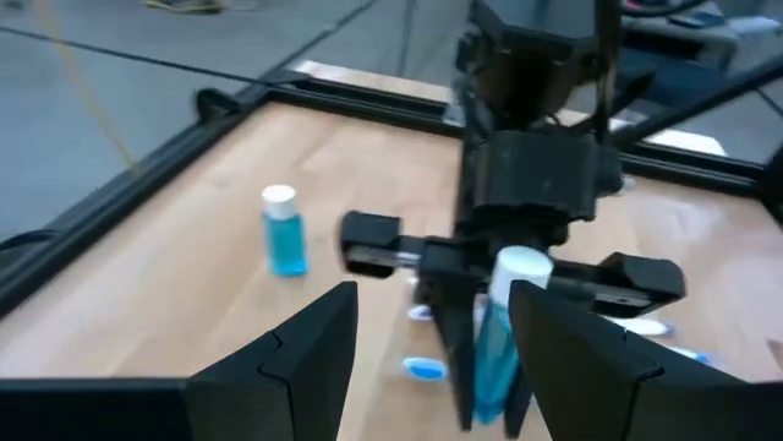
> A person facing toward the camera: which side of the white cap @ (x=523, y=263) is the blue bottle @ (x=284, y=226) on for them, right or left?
Right
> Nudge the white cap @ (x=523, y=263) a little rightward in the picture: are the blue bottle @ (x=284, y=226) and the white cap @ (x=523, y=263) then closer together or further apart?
Further apart
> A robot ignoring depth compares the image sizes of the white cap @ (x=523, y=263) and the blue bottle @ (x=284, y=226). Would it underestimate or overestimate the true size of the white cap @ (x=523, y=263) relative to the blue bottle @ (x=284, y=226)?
Overestimate
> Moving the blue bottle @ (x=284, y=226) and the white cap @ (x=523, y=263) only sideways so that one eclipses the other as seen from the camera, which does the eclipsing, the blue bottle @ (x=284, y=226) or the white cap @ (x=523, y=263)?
The white cap
